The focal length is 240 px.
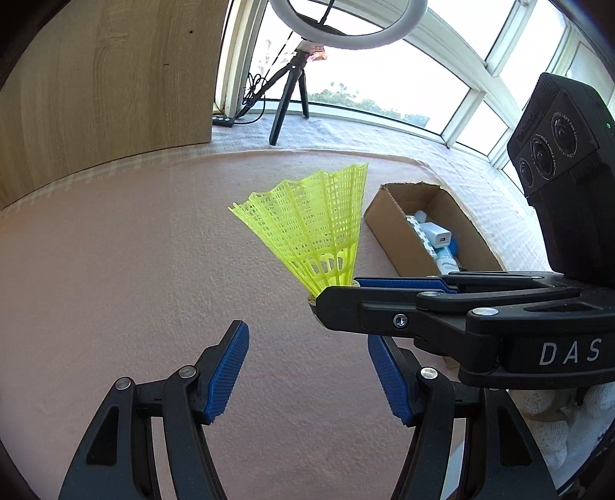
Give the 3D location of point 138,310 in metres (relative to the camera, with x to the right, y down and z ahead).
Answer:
(-0.164, 0.047, 0.182)

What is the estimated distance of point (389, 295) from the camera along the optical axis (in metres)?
0.09

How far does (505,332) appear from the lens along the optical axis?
0.124ft

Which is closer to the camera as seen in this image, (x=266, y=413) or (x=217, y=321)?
(x=266, y=413)

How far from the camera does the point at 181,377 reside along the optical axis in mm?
69

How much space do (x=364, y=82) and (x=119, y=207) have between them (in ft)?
2.21

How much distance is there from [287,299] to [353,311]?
0.15 m

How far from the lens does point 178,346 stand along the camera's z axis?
7.05 inches

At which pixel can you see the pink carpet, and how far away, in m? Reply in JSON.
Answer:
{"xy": [115, 250], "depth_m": 0.203}

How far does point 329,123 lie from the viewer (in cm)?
53.3

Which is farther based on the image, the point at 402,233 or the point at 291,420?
the point at 402,233

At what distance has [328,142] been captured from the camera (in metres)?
0.46

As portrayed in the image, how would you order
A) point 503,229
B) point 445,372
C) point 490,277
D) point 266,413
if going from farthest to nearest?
point 503,229 > point 445,372 > point 266,413 > point 490,277

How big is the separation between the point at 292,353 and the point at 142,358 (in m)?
0.14

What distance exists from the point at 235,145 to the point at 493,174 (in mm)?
1372

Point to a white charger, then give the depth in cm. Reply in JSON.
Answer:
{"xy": [437, 236], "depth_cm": 30.3}

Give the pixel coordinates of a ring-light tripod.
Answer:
(286,96)

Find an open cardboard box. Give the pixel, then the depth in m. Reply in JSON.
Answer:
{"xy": [388, 234], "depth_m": 0.304}

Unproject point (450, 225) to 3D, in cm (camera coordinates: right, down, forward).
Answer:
(25.5, -6.6, 36.8)

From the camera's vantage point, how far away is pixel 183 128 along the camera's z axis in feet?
1.01

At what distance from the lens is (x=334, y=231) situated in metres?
0.12
